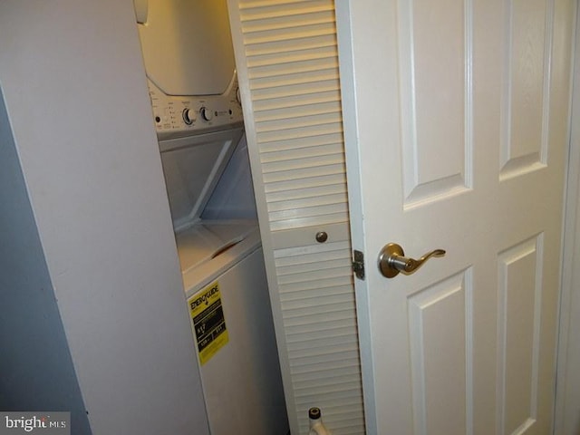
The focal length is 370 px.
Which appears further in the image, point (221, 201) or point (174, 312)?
point (221, 201)

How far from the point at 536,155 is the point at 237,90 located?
114 cm

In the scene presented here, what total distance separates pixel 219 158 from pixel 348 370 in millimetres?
1042

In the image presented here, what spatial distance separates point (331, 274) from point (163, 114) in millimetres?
766

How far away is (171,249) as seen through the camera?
1017 millimetres

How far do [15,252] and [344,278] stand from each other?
0.97m

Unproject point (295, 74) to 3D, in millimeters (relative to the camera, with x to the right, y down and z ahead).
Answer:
(19, -452, 1186)

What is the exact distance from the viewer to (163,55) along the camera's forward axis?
1.16 meters

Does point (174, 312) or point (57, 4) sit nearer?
point (57, 4)

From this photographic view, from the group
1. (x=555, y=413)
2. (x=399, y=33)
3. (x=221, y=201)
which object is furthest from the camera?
(x=221, y=201)

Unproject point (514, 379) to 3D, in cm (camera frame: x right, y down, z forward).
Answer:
(70, 51, 117)

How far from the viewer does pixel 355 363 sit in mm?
1414

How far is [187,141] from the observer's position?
133cm

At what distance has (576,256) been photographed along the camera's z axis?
1241 millimetres

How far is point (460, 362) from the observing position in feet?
3.27

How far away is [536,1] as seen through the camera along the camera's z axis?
3.12 feet

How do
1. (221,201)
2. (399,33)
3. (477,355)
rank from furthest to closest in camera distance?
(221,201) → (477,355) → (399,33)

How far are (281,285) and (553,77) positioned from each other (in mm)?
1034

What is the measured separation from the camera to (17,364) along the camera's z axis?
92 centimetres

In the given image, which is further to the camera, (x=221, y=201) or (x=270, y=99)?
(x=221, y=201)

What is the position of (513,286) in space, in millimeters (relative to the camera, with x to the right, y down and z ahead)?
(651, 202, 1092)

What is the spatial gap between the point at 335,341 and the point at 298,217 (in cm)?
49

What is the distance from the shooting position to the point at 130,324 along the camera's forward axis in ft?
2.93
